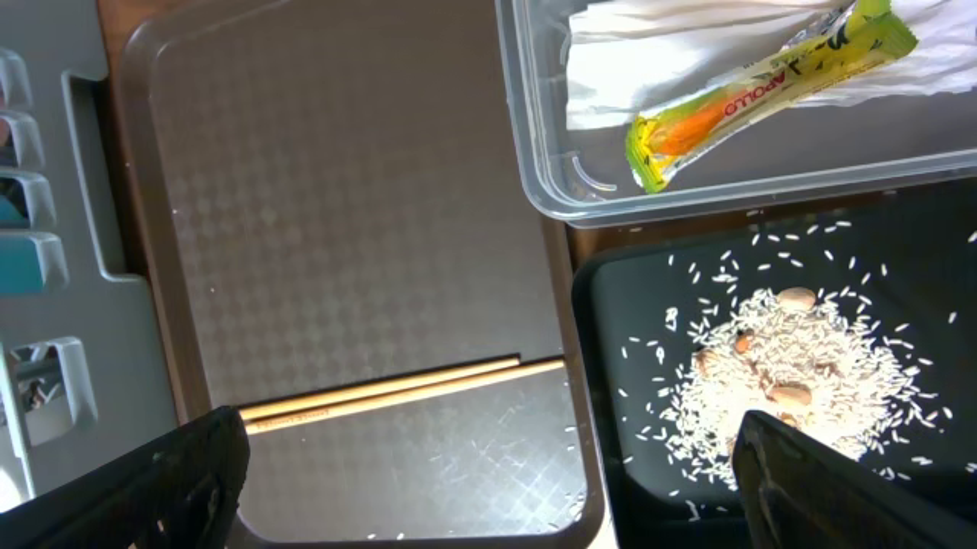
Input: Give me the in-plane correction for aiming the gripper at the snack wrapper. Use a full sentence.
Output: In its own frame, the gripper should go toward the snack wrapper by 9.9 cm right and 3.2 cm up.
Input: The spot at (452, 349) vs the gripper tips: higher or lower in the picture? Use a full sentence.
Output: The spot at (452, 349) is higher in the picture.
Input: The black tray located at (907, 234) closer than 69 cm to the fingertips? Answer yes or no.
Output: yes
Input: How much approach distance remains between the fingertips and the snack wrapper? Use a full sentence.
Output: Only counting the approach direction, the snack wrapper is forward of the fingertip plane by 19.4 cm.
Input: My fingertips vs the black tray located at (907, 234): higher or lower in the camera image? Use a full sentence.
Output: In the camera image, the fingertips appear lower than the black tray located at (907, 234).
